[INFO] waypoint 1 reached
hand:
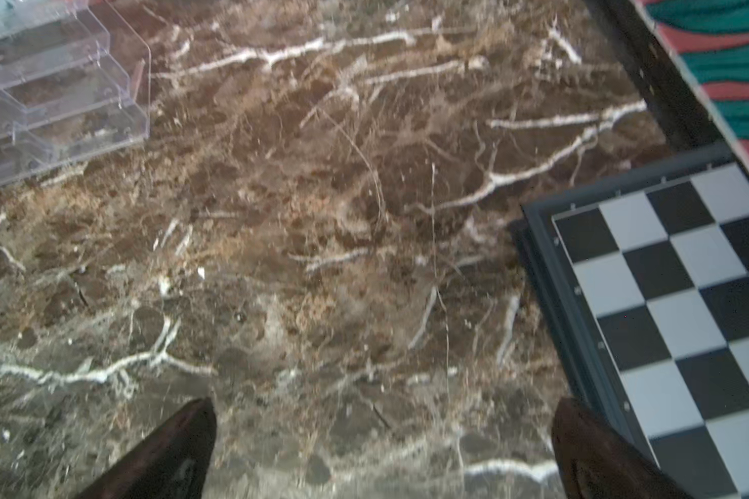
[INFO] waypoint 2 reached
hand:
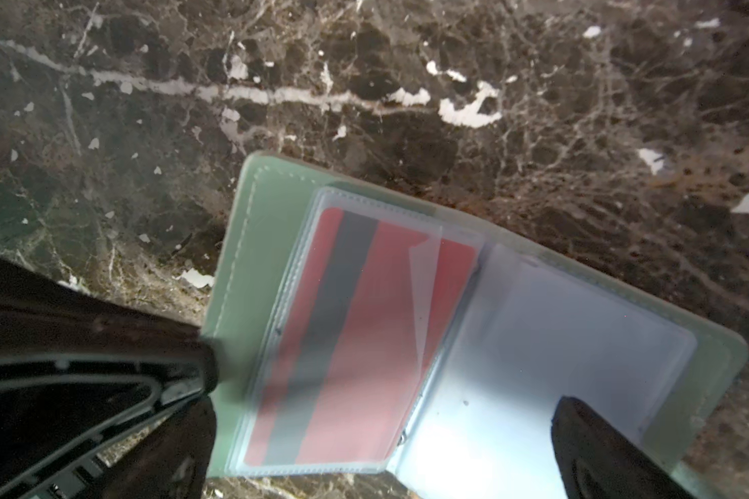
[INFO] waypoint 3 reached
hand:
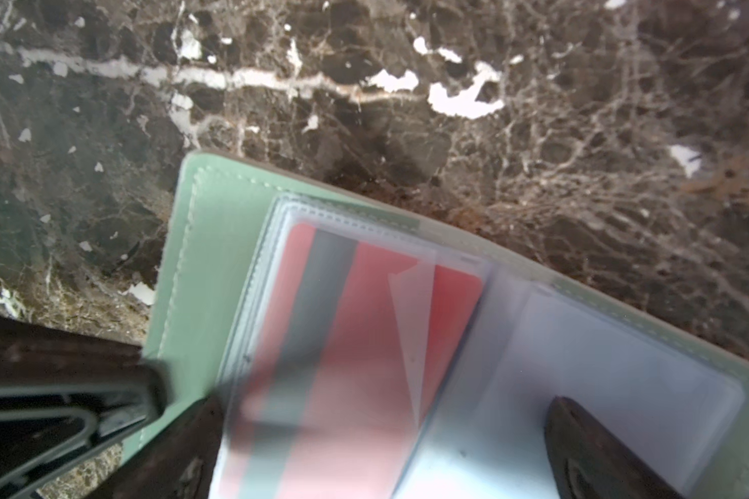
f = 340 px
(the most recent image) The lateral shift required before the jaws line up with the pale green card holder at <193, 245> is 4.8 centimetres left.
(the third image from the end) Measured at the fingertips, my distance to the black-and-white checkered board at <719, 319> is 19.4 centimetres.
